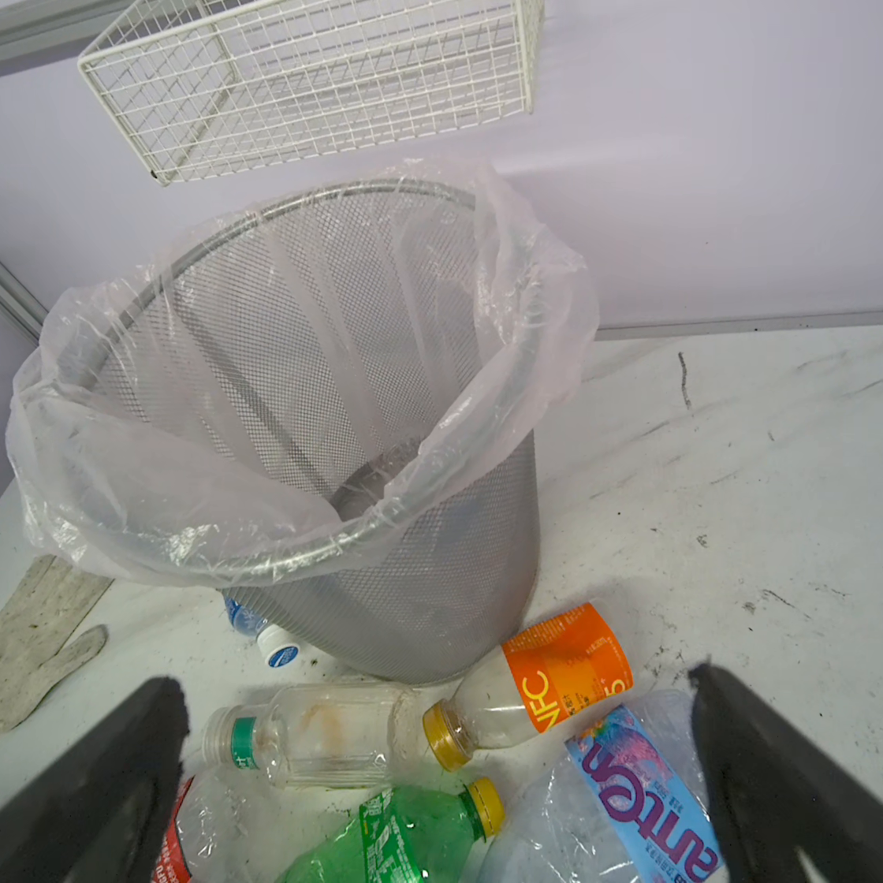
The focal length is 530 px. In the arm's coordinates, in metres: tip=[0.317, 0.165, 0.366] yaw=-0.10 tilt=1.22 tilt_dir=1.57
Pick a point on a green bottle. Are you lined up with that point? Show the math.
Green bottle: at (410, 835)
Where the gripper would land if lowered vertically: (562, 847)
Offset right in the image ≈ -0.091 m
Offset up in the image ≈ 0.007 m
Image right, in the arm's axes = (cos(yaw), sin(yaw)) = (cos(-0.10), sin(-0.10)) = (0.995, -0.100)
Image up, in the arm's axes = (-sin(yaw), cos(yaw)) = (0.100, 0.995)
Move = offset right · image right + offset up · image up = -0.091 · (0.995, -0.100) + 0.007 · (0.100, 0.995) = (-0.090, 0.016) m
Goal = tip + move = (0.317, 0.165) + (-0.090, 0.016) = (0.227, 0.181) m
Length of the move = √((-0.090)² + 0.016²) = 0.091 m
Lined up (within 0.02 m)? 0.091 ≥ 0.02, so no
